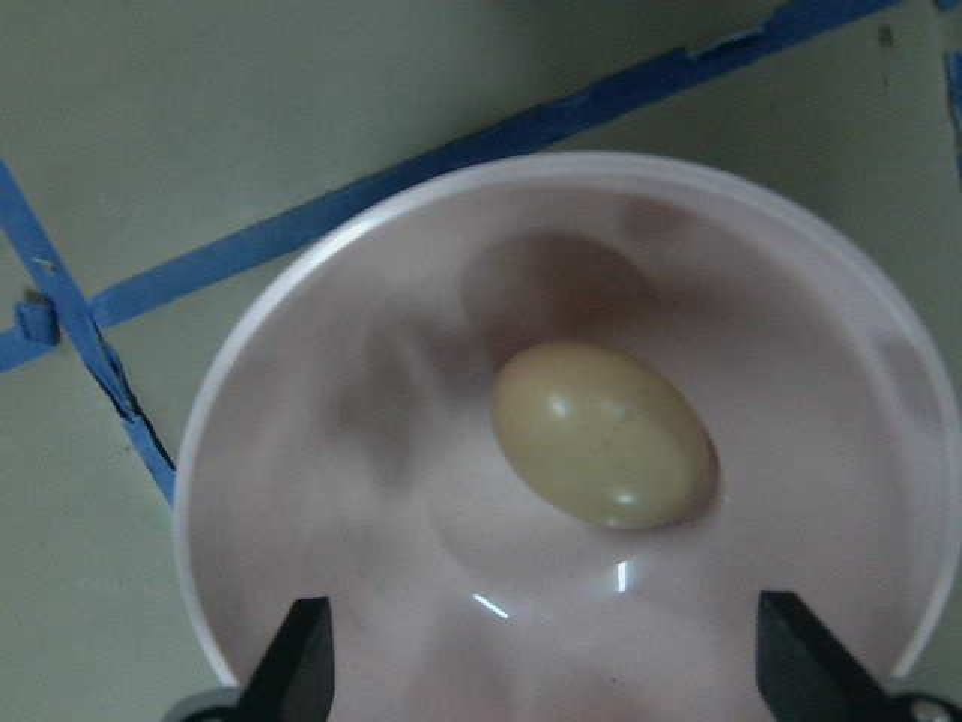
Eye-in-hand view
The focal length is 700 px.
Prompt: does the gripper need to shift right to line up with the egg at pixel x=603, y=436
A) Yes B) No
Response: A) Yes

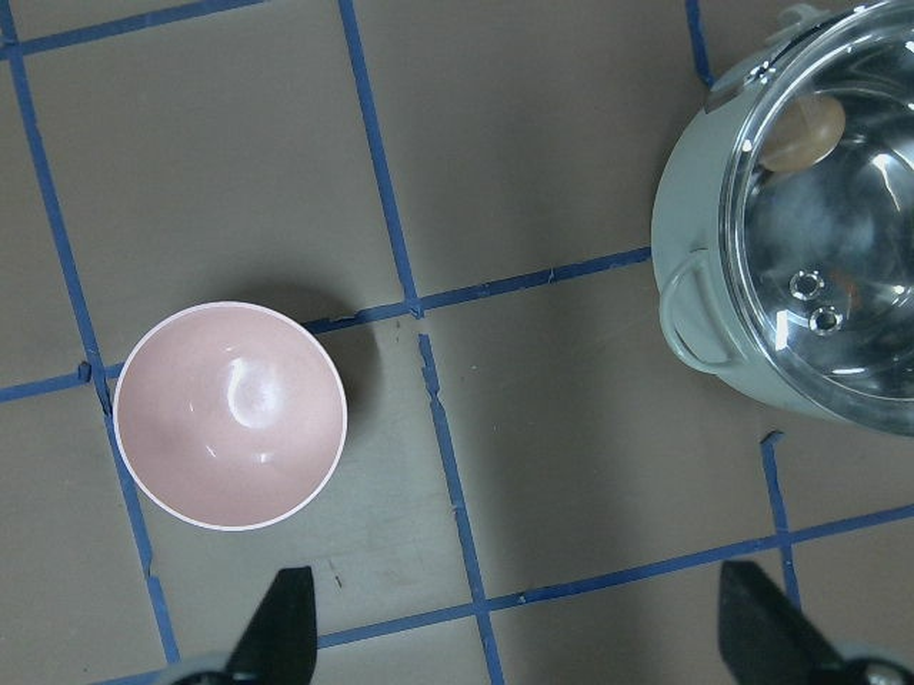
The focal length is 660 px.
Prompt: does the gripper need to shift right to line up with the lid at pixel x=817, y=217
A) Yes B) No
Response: A) Yes

